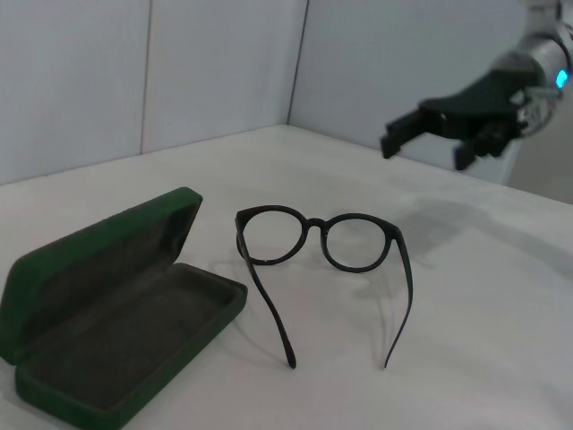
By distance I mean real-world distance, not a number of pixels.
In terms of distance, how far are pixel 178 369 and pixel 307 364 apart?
0.085m

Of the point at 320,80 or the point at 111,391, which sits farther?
the point at 320,80

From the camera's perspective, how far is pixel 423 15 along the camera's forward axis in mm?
858

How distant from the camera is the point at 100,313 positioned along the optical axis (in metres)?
0.352

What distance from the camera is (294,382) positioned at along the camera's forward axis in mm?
339

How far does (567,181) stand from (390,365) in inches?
25.26

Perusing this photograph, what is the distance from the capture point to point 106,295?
35.8 centimetres

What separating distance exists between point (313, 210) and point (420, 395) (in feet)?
1.016

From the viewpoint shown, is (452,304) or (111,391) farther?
(452,304)

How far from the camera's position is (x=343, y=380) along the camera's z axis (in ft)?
1.144

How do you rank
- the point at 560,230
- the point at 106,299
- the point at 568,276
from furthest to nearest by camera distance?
the point at 560,230
the point at 568,276
the point at 106,299

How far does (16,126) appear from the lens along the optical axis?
0.528 meters

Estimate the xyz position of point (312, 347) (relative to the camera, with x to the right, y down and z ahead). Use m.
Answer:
(0.022, 0.089, 0.377)

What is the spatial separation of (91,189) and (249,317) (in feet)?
0.882

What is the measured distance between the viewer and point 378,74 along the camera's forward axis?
91.6 centimetres

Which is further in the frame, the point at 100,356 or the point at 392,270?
the point at 392,270

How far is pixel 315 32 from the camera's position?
952mm

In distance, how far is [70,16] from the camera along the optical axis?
0.544 metres

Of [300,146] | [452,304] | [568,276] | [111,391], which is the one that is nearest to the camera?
[111,391]

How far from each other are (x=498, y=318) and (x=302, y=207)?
0.250m

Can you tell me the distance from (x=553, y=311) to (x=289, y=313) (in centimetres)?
24.6

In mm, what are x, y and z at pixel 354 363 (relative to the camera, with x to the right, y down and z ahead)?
(49, 98, 368)

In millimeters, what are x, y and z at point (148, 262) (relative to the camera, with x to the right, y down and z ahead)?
(-94, 32, 389)
